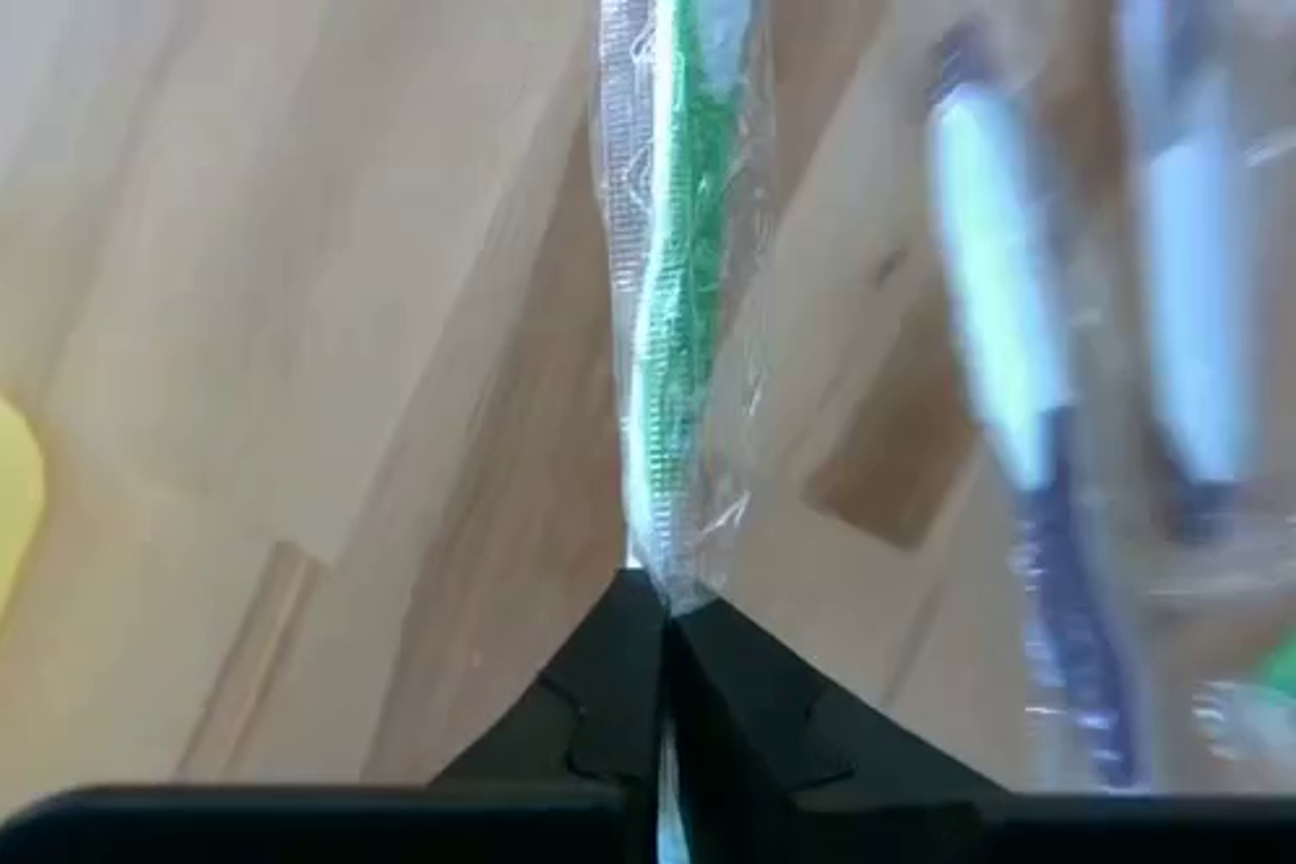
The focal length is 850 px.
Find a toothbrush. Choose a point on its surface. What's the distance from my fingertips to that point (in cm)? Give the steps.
Where the fingertips would meet: at (650, 623), depth ~ 11.0 cm
Toothbrush: at (992, 225), depth ~ 12.6 cm
Ahead = object depth - fingertip depth = 12.6 - 11.0 = 1.6 cm
Right of the fingertips ~ 5.3 cm
Down from the fingertips ~ -5.7 cm
Straight-line distance = sqrt(ahead**2 + right**2 + down**2) = sqrt(1.6**2 + 5.3**2 + (-5.7)**2) = 7.9 cm
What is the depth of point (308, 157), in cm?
14.1
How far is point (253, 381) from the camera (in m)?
0.144
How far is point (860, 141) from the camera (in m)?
0.131
